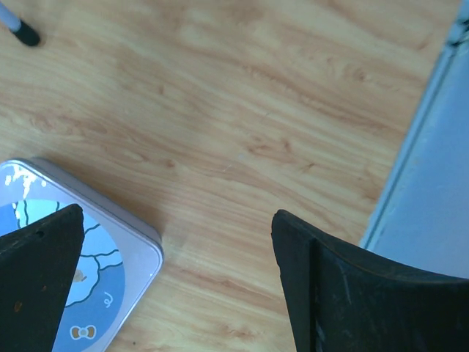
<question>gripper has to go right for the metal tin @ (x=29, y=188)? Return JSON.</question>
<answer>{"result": false}</answer>
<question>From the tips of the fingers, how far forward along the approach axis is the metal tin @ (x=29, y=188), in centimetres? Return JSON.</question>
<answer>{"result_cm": 9.4}</answer>
